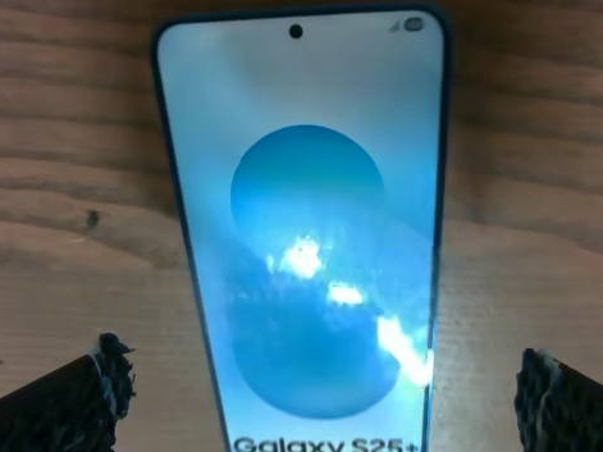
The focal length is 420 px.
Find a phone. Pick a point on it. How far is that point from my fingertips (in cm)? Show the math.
Where the fingertips would meet: at (322, 378), depth: about 9.5 cm
Phone: at (304, 90), depth: about 10.3 cm
Ahead = object depth - fingertip depth = 10.3 - 9.5 = 0.8 cm
Right of the fingertips: about -0.5 cm
Down from the fingertips: about -6.9 cm
Straight-line distance = sqrt(ahead^2 + right^2 + down^2) = sqrt(0.8^2 + (-0.5)^2 + (-6.9)^2) = 7.0 cm
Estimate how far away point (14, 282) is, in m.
0.140
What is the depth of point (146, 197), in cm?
12.7
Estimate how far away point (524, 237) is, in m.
0.128
